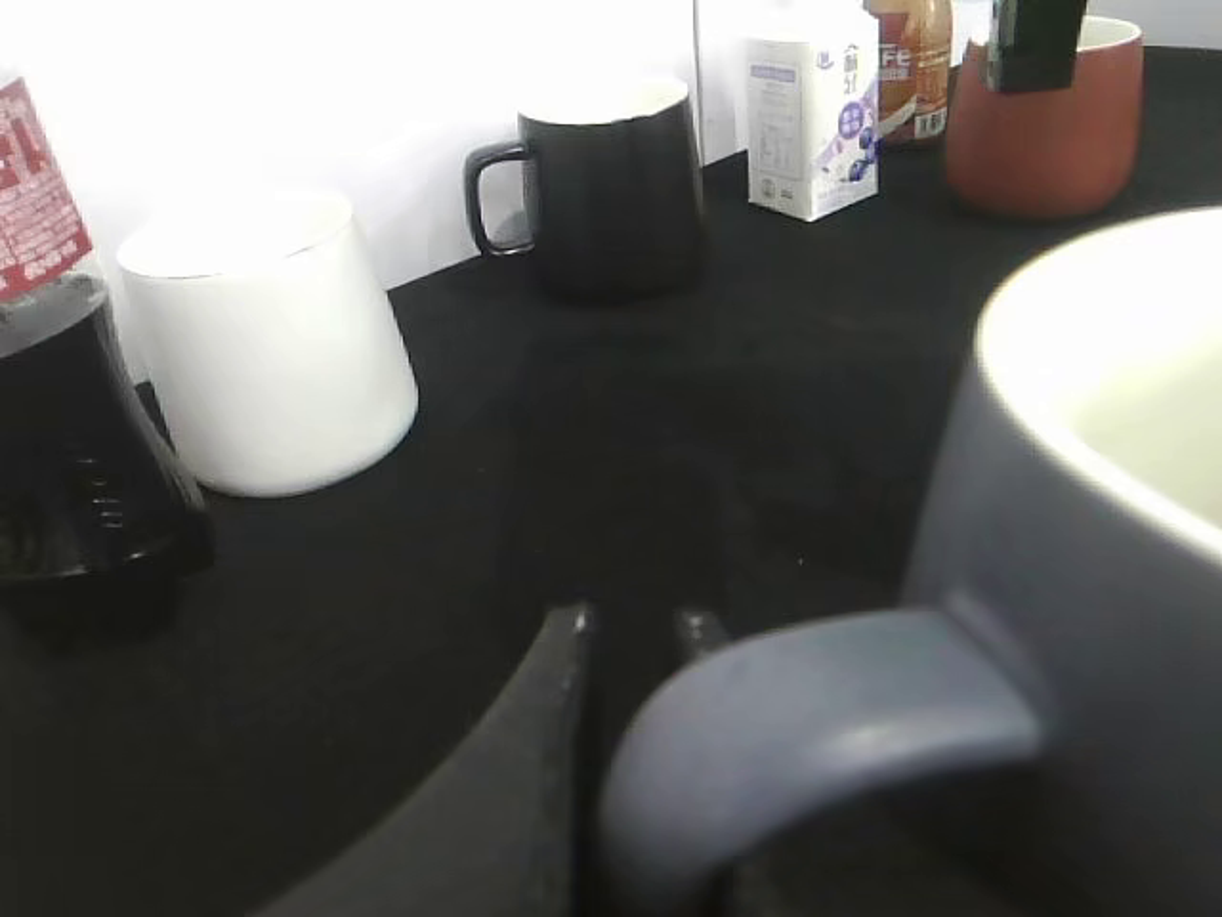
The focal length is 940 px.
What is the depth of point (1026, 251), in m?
0.437
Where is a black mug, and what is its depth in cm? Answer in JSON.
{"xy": [594, 182], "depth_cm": 41.7}
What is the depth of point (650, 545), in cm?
28.7
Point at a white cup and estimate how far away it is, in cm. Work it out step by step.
Position in the image: (270, 344)
Opposite edges: (151, 378), (386, 296)
Size in pixels = sqrt((386 - 151)^2 + (378 - 296)^2) = 249 px
Actual size ≈ 8.2 cm
Depth = focal length * actual size / size in pixels = 940 * 8.2 / 249 = 31.0 cm
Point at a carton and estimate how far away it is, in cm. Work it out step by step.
Position in the image: (812, 106)
Opposite edges: (747, 118), (877, 115)
Size in pixels = sqrt((877 - 747)^2 + (118 - 115)^2) = 130 px
Actual size ≈ 6.7 cm
Depth = focal length * actual size / size in pixels = 940 * 6.7 / 130 = 48.4 cm
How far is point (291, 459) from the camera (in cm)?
32.5
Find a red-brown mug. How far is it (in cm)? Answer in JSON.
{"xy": [1041, 115], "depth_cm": 43.7}
